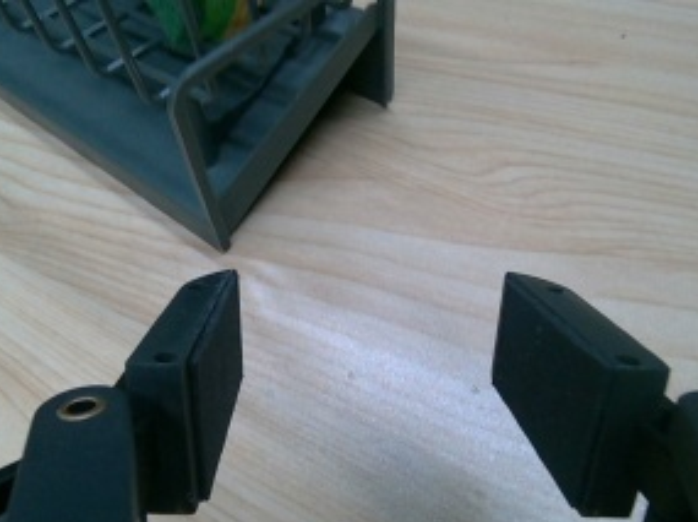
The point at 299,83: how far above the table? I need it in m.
0.033 m

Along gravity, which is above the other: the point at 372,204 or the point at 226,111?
the point at 226,111

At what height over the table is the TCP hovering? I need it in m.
0.038 m

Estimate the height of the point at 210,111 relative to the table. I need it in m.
0.032 m

